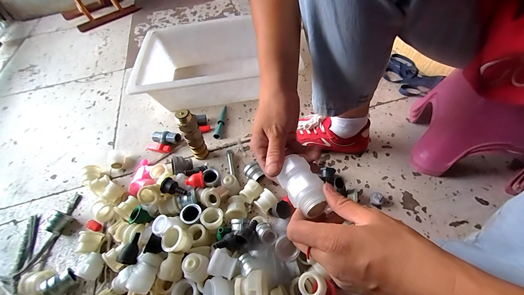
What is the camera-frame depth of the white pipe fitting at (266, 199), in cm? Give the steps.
Opposite edges: (273, 193), (258, 208)
Real size across the view ≈ 4.4 cm
Size in the image = sqrt((273 - 258)^2 + (208 - 193)^2) = 21 px
Focal length ≈ 230 px
Depth = focal length * real size / size in the image = 230 * 4.4 / 21 = 48.2 cm
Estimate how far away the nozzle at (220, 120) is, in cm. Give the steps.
Opposite edges: (226, 105), (216, 139)
Real size across the view ≈ 9.8 cm
Size in the image = sqrt((226 - 216)^2 + (139 - 105)^2) = 35 px
Depth = focal length * real size / size in the image = 230 * 9.8 / 35 = 64.4 cm
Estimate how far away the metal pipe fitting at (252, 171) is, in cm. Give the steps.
Opposite edges: (246, 165), (259, 182)
Real size across the view ≈ 4.7 cm
Size in the image = sqrt((259 - 246)^2 + (182 - 165)^2) = 21 px
Depth = focal length * real size / size in the image = 230 * 4.7 / 21 = 51.5 cm
